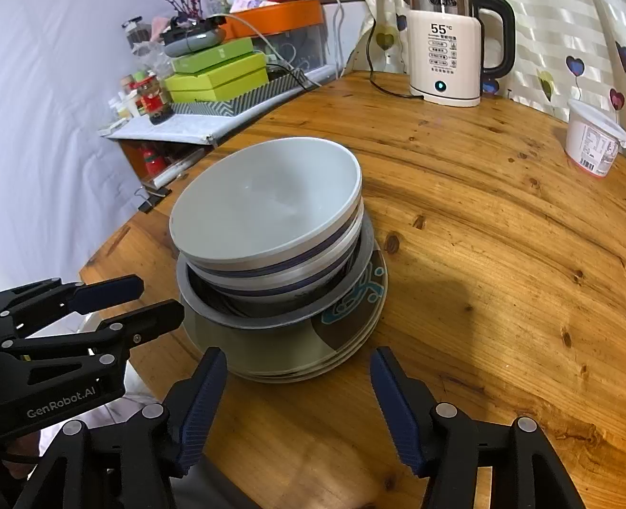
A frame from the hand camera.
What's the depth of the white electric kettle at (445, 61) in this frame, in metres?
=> 0.382
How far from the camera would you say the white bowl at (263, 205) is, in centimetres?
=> 20.1
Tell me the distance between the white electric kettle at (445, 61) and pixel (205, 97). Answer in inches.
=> 19.2
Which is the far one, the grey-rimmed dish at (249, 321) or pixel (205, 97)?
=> pixel (205, 97)
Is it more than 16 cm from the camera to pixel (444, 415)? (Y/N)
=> N
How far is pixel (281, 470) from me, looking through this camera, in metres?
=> 0.142
